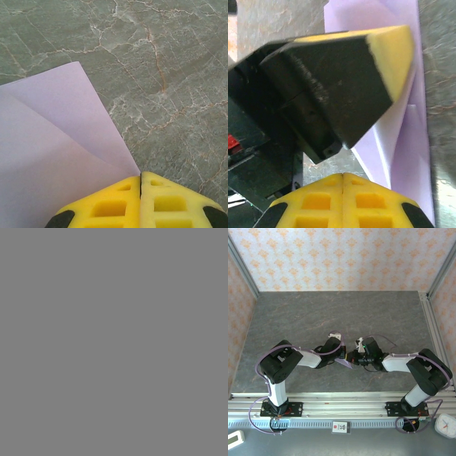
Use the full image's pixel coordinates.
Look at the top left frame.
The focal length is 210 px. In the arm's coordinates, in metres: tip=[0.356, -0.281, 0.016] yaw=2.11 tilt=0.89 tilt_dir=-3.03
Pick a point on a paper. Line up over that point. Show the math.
Paper: pixel (40, 150)
Going straight down, the gripper lands at: (140, 184)
Gap right in the picture ~ -0.045 m
Gap up in the picture ~ 0.013 m
Picture right, in the arm's axes = (cos(yaw), sin(yaw)) = (cos(2.11), sin(2.11)) = (-0.513, 0.858)
Picture up, in the arm's axes = (-sin(yaw), cos(yaw)) = (-0.858, -0.513)
Move = gap right * picture right + gap up * picture up = -0.045 * (-0.513, 0.858) + 0.013 * (-0.858, -0.513) = (0.012, -0.045) m
Goal = tip + move = (0.356, -0.281) + (0.012, -0.045) = (0.368, -0.326) m
Distance to move = sqrt(0.012**2 + (-0.045)**2) = 0.047 m
Lined up before moving (within 0.02 m)? 0.047 >= 0.02, so no
